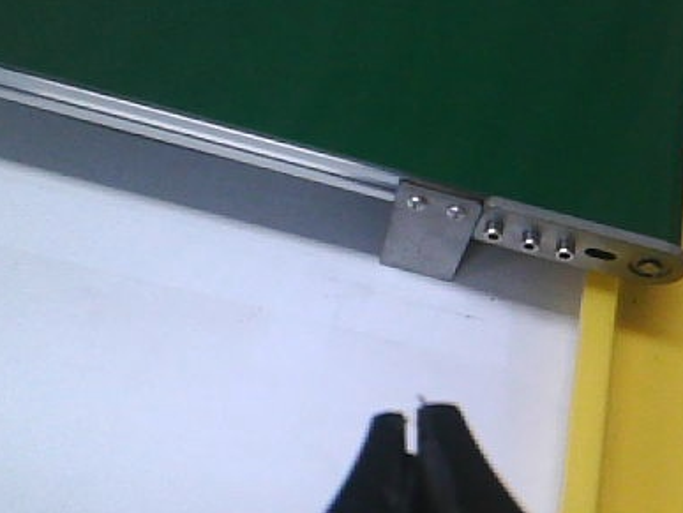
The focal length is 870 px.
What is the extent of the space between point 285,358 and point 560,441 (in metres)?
0.118

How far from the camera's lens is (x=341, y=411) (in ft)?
1.155

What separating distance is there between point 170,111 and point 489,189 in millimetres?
122

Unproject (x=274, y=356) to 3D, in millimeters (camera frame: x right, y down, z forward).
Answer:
(-27, 41, 361)

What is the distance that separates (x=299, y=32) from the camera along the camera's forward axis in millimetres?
349

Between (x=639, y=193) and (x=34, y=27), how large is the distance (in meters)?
0.239

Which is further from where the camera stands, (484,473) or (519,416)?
(519,416)

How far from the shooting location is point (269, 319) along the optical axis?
1.207 feet

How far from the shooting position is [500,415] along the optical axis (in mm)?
356

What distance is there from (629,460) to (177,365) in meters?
0.187

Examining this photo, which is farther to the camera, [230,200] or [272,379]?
[230,200]

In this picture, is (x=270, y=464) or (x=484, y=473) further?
(x=270, y=464)

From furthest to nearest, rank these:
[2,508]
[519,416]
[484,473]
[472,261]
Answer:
[472,261]
[519,416]
[2,508]
[484,473]

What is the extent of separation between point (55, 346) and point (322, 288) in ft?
0.356

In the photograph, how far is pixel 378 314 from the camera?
372 mm

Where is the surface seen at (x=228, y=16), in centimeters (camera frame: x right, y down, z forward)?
(-4.5, -9.5, 34.9)

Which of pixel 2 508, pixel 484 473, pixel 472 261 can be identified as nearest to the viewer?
pixel 484 473

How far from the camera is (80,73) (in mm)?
331

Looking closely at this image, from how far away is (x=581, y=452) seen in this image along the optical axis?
0.327 m

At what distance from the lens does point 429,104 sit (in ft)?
1.109

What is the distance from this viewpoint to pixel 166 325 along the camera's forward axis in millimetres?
363

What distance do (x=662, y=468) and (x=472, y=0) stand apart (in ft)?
0.687

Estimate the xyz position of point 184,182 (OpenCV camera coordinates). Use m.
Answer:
(-0.070, -0.033, 0.394)
